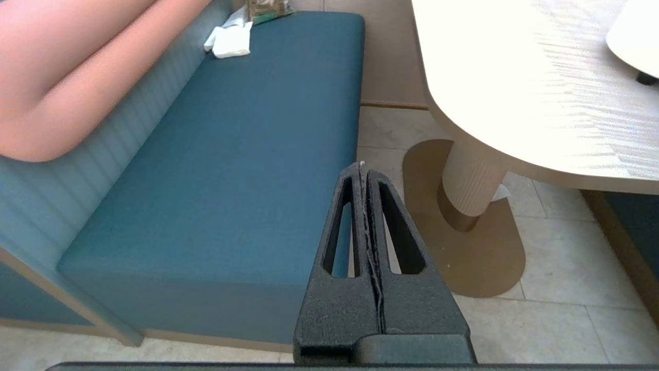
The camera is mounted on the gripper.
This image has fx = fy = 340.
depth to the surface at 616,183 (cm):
35
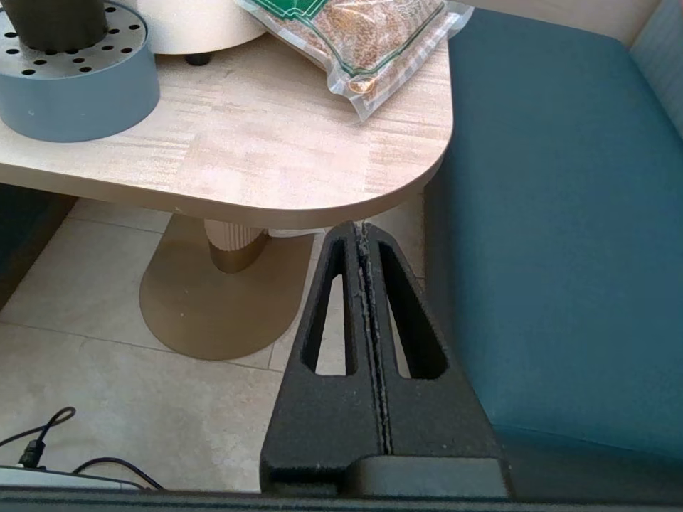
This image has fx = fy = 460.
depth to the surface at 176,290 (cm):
109
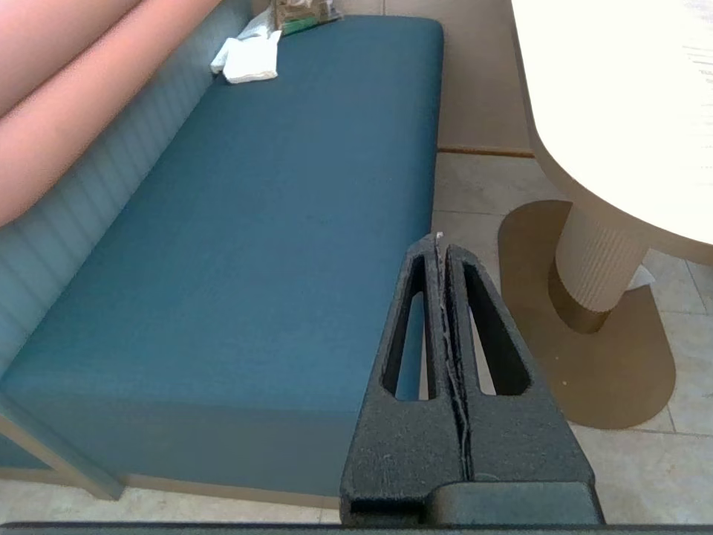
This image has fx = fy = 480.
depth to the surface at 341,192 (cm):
85
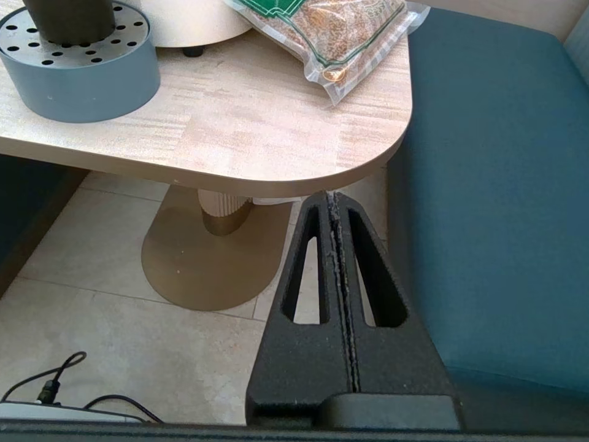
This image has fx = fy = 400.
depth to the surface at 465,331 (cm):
55
